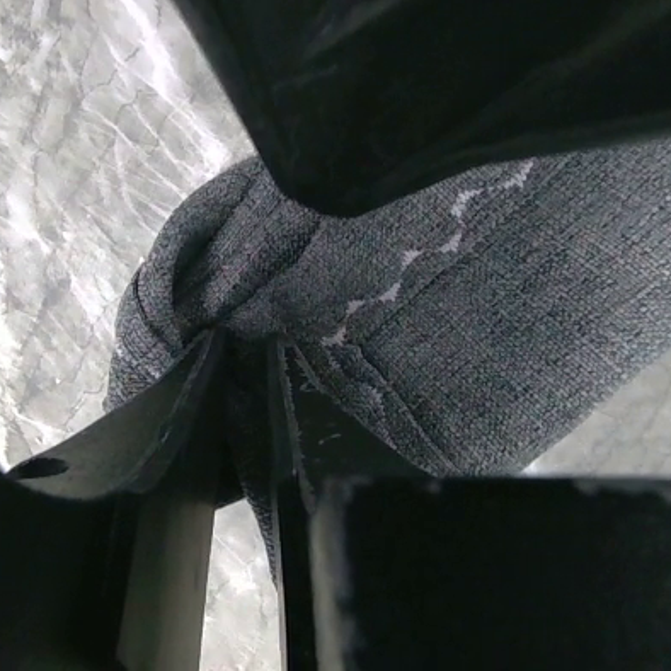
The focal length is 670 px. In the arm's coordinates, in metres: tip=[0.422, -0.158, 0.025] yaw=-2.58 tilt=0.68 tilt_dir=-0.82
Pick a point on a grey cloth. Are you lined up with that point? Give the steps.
Grey cloth: pixel (469, 314)
Spot straight below the gripper: (245, 345)
Offset right in the picture: about 0.047 m
Offset up in the picture: about 0.012 m
Picture right, in the arm's axes = (cos(yaw), sin(yaw)) = (cos(-2.58), sin(-2.58)) = (-0.846, -0.533)
Picture up, in the arm's axes = (-sin(yaw), cos(yaw)) = (0.533, -0.846)
Move = offset right * picture right + offset up * picture up = 0.047 * (-0.846, -0.533) + 0.012 * (0.533, -0.846) = (-0.033, -0.035) m
Target = tip + move = (0.422, -0.158) + (-0.033, -0.035) = (0.389, -0.193) m
Distance to move = sqrt((-0.033)^2 + (-0.035)^2) = 0.048 m
Lined up (within 0.02 m)? 0.048 >= 0.02, so no
